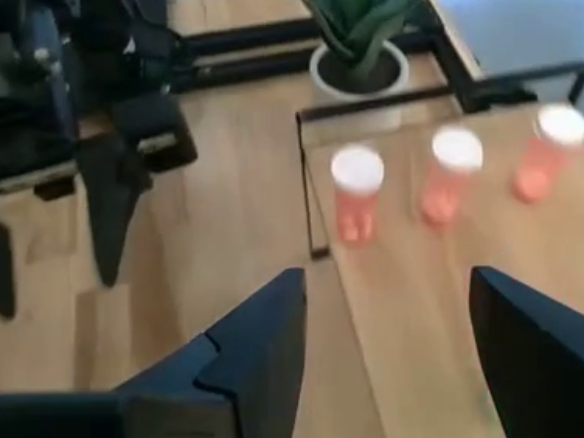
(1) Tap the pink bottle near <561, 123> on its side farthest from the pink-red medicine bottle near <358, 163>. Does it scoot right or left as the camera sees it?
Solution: left
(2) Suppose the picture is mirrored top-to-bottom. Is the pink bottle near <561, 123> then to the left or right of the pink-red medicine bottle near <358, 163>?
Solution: right
